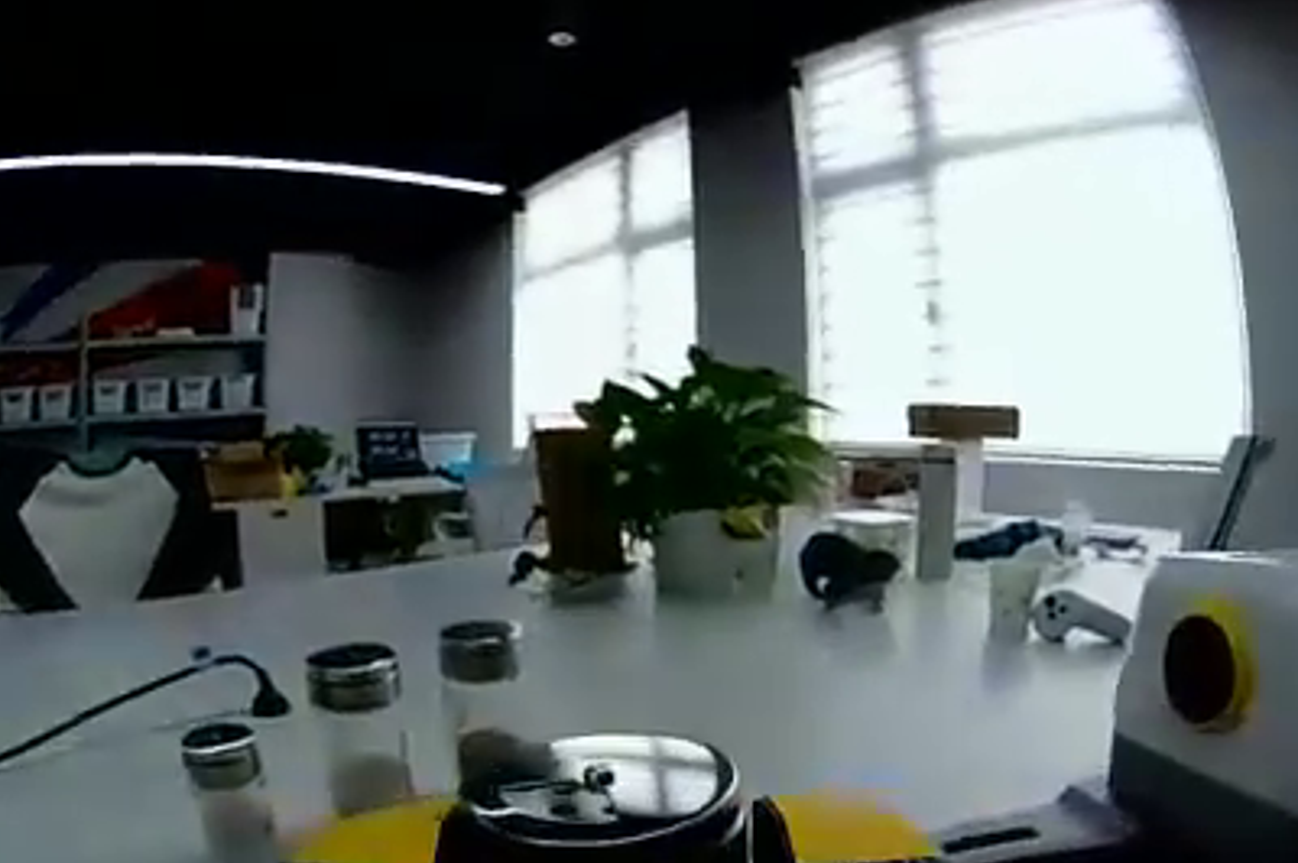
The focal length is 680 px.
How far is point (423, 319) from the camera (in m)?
5.316
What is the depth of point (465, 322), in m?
4.829
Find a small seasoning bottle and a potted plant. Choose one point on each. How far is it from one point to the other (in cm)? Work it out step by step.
Small seasoning bottle: at (485, 702), depth: about 39.4 cm
Potted plant: at (715, 446), depth: about 94.7 cm
Offset in the image plane: about 29.4 cm
Depth offset = 94.7 - 39.4 = 55.3 cm
Total distance = sqrt(offset in the image plane^2 + depth offset^2) = sqrt(29.4^2 + 55.3^2) = 62.6 cm
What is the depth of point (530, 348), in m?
4.251
